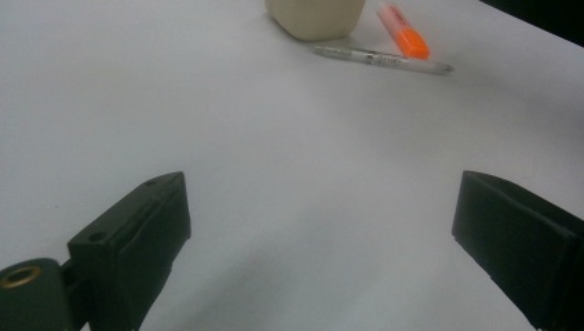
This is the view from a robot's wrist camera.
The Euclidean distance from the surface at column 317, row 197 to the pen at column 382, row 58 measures 180 mm.
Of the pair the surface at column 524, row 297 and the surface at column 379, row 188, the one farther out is the surface at column 379, row 188.
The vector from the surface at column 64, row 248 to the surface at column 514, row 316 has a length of 219 mm.
